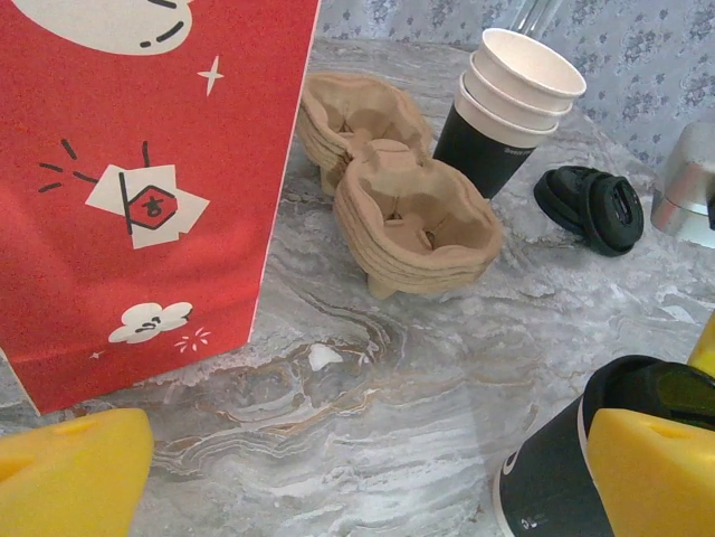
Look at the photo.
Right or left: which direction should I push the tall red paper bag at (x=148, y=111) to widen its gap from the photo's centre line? left
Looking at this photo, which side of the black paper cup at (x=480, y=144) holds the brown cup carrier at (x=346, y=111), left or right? left
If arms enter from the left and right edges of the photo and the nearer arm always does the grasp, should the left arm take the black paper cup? no
